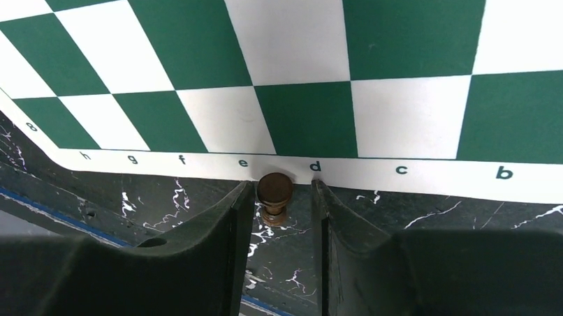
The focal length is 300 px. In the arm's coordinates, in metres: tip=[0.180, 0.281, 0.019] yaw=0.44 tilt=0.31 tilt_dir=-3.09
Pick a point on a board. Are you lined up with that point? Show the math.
Board: pixel (397, 86)
Where the gripper would land: (280, 187)
Gap right in the image ≈ 0.042 m
Gap up in the image ≈ 0.062 m
Image right, in the arm's axes = (cos(yaw), sin(yaw)) = (cos(0.44), sin(0.44)) = (0.905, 0.426)
Image up, in the arm's axes = (-sin(yaw), cos(yaw)) = (-0.426, 0.905)
Move = gap right · image right + gap up · image up = 0.042 · (0.905, 0.426) + 0.062 · (-0.426, 0.905) = (0.012, 0.074) m
Target = tip + move = (0.180, 0.281) + (0.012, 0.074) = (0.192, 0.355) m
Length of the move = √(0.012² + 0.074²) = 0.075 m
Lined up (within 0.02 m)? 0.075 ≥ 0.02, so no
